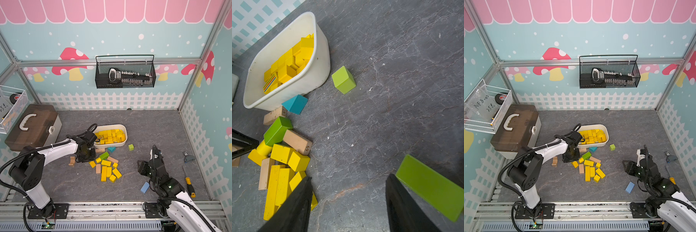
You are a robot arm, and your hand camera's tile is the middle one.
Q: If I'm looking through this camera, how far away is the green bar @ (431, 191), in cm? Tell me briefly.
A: The range from the camera to the green bar @ (431, 191) is 13 cm.
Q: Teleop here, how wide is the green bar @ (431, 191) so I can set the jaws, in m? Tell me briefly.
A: The green bar @ (431, 191) is roughly 0.03 m across.
